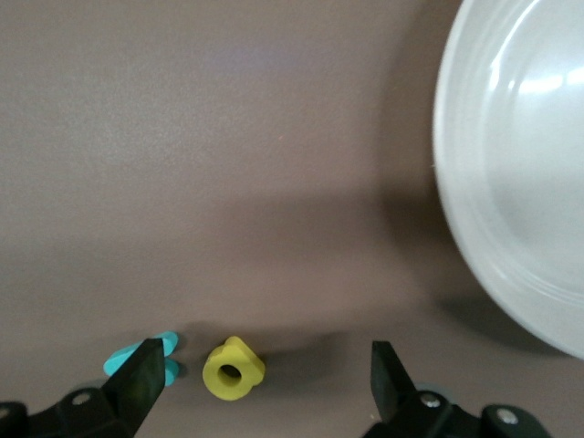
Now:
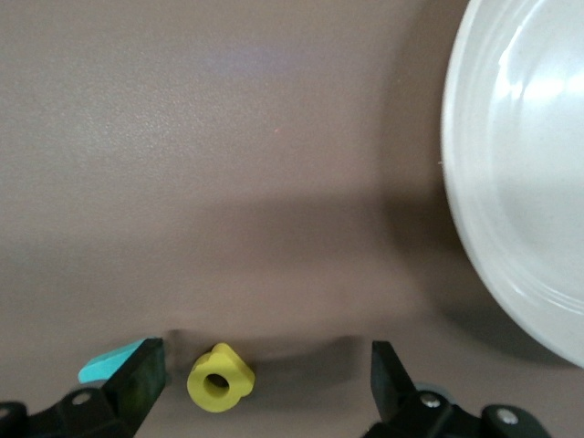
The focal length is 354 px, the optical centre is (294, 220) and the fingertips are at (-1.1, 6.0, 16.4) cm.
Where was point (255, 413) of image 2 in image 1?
[267, 401]
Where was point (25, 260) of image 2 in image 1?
[52, 262]
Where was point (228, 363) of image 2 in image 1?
[240, 355]
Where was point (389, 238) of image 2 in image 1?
[388, 235]
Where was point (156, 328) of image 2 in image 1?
[173, 323]
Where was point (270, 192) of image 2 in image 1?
[276, 195]
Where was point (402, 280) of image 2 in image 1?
[402, 275]
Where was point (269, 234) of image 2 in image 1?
[276, 234]
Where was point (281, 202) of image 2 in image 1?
[286, 204]
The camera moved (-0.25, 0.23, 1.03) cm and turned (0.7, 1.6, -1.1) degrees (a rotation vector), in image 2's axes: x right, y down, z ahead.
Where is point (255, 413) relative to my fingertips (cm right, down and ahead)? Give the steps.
In image 1: (267, 401)
Lens distortion: small
Corrected for the turn = (267, 401) rotated by (-0.7, -1.6, 1.1) degrees = (253, 406)
Shift in y = 406 - 413 = -7 px, too small to triangulate
Estimated depth ≈ 15.9 cm
Right of the camera = (x - centre x) * depth / focal length = (255 - 294) * 15.9 / 354 = -1.8 cm
Down from the camera = (y - centre y) * depth / focal length = (413 - 220) * 15.9 / 354 = 8.7 cm
From the fingertips = (right, down, depth) - fingertips = (-1.8, 8.7, 15.9) - (-1.1, 6.0, 16.4) = (-0.7, 2.7, -0.5) cm
Between the fingers? no
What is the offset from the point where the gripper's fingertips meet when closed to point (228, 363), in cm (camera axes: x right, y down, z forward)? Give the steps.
In image 1: (240, 355)
Lens distortion: small
Corrected for the turn = (240, 355) rotated by (-0.7, -1.6, 1.1) degrees = (227, 359)
Shift in y = 359 - 363 = -4 px, too small to triangulate
Estimated depth ≈ 14.7 cm
Right of the camera = (x - centre x) * depth / focal length = (228 - 294) * 14.7 / 354 = -2.7 cm
Down from the camera = (y - centre y) * depth / focal length = (363 - 220) * 14.7 / 354 = 5.9 cm
From the fingertips = (right, down, depth) - fingertips = (-2.7, 5.9, 14.7) - (-1.1, 6.0, 16.4) = (-1.6, -0.1, -1.7) cm
Between the fingers? yes
